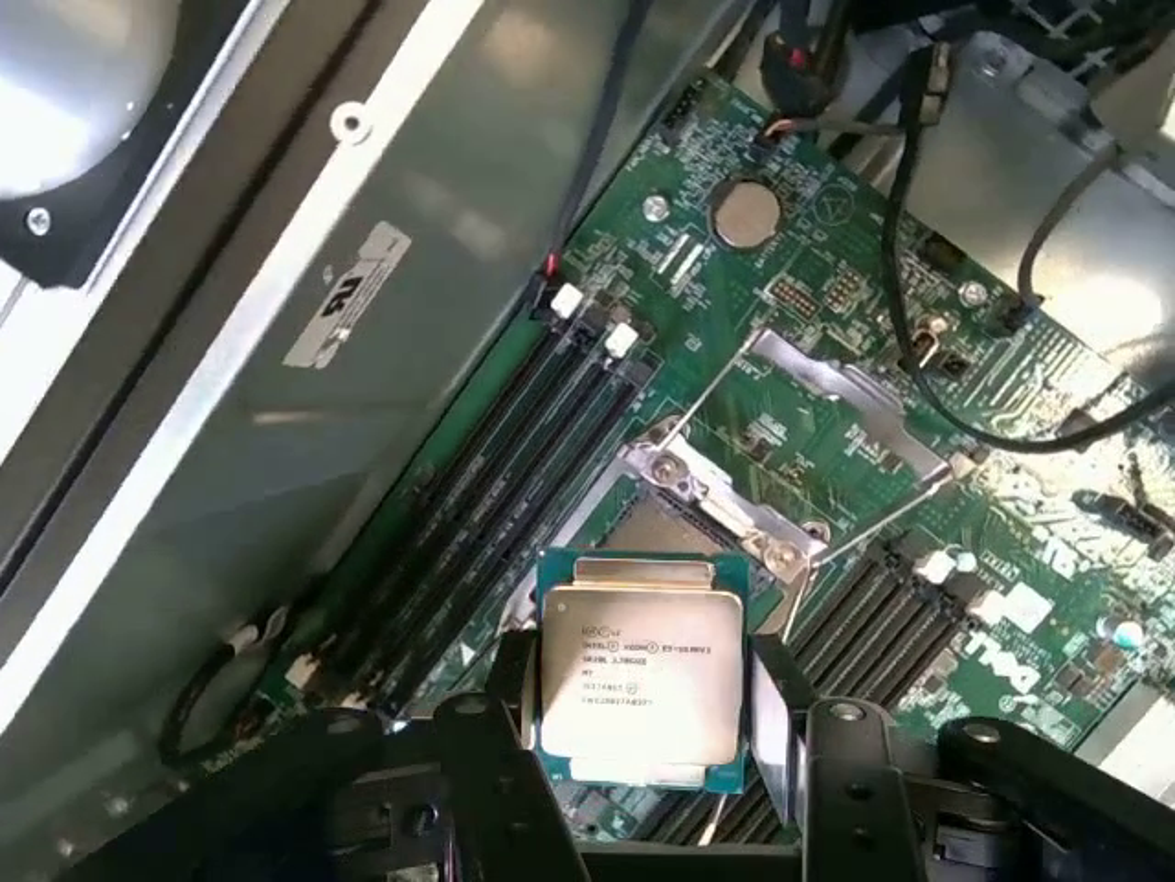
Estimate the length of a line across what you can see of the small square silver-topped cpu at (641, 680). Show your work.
Physical size ≈ 3.4 cm
Opposite edges: (641, 587), (641, 763)
Size in pixels = 763 - 587 = 176 px
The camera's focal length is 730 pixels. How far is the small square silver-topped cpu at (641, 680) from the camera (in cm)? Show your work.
Distance = focal length × physical size / size in pixels = 730 × 3.4 / 176 = 14.1 cm
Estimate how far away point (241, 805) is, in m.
0.081
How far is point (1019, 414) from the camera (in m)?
0.225
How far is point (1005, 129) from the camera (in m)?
0.231
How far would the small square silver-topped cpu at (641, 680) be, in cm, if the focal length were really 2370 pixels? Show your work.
Distance = focal length × physical size / size in pixels = 2370 × 3.4 / 176 = 45.8 cm
